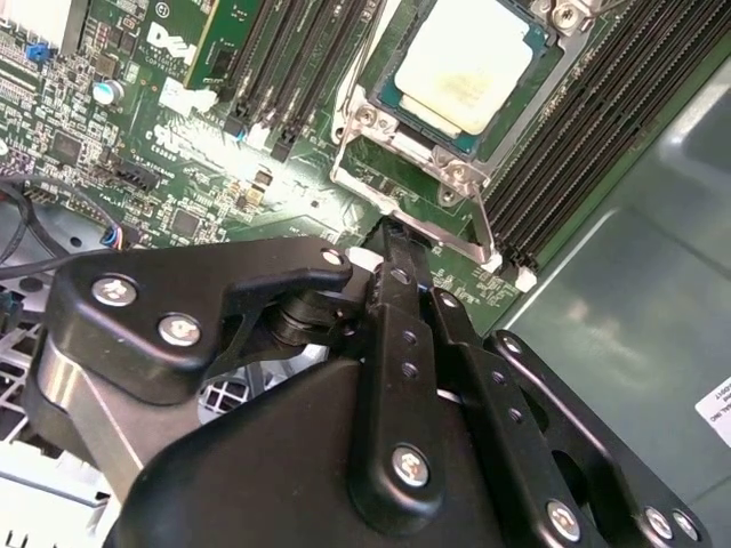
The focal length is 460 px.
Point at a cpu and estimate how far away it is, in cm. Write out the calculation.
Pixel: (465, 66)
Edge pixels: (417, 33), (510, 92)
Apparent size = √((510 − 417)² + (92 − 33)²) = 110 px
Physical size ≈ 4.3 cm
Depth = focal length × physical size ÷ apparent size = 460 × 4.3 ÷ 110 = 18.0 cm
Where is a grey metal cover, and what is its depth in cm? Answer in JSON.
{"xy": [653, 274], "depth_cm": 16.7}
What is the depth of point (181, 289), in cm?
7.7
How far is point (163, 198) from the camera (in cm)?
20.9
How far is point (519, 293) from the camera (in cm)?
23.3
